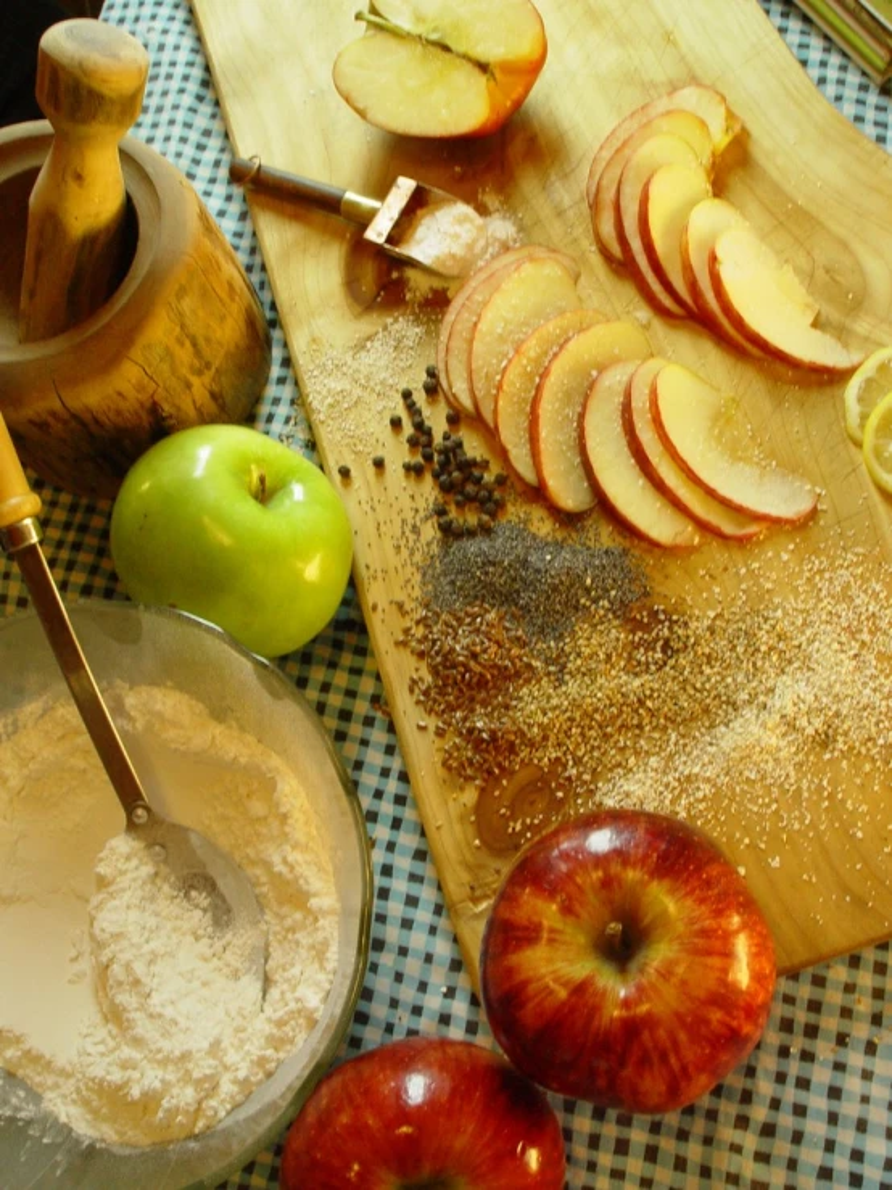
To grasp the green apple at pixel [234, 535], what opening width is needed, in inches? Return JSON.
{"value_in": 2.9}
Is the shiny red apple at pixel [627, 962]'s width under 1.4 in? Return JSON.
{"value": false}
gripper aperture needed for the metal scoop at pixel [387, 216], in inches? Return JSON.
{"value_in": 0.9}
